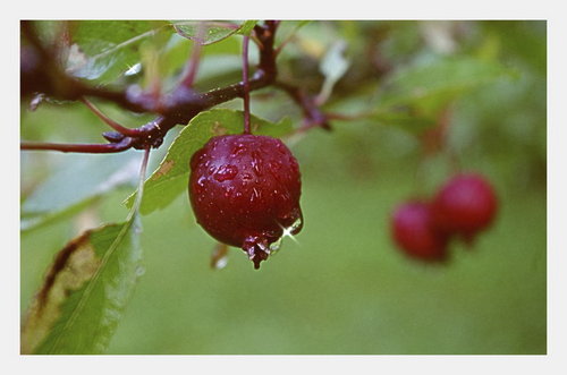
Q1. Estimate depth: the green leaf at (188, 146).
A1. The distance from the camera to the green leaf at (188, 146) comes out to 23.9cm.

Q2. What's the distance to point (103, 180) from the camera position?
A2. Along the camera's viewing axis, point (103, 180) is 33.4cm out.

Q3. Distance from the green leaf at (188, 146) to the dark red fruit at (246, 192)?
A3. In the real scene, the dark red fruit at (246, 192) and the green leaf at (188, 146) are separated by 2.5cm, point to point.

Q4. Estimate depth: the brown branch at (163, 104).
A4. Seen from the camera, the brown branch at (163, 104) lies at a depth of 24.9cm.

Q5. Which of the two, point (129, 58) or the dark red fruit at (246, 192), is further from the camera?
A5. Looking at point (129, 58) and the dark red fruit at (246, 192), the one further back is point (129, 58).

